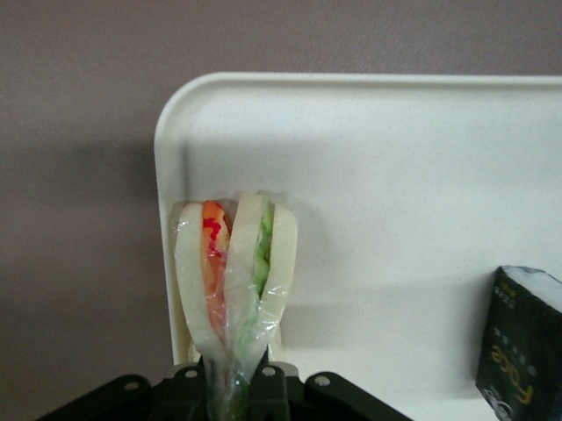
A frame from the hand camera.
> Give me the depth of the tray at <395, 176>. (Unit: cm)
About 17.3 cm from the camera.
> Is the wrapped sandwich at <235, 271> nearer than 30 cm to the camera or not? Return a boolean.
True
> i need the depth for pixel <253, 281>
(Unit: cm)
14.2 cm from the camera.
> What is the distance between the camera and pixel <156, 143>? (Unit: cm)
16.4 cm from the camera.
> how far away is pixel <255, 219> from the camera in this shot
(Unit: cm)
I'd estimate 15.9 cm.
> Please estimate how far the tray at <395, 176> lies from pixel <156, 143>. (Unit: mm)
I get 119 mm.
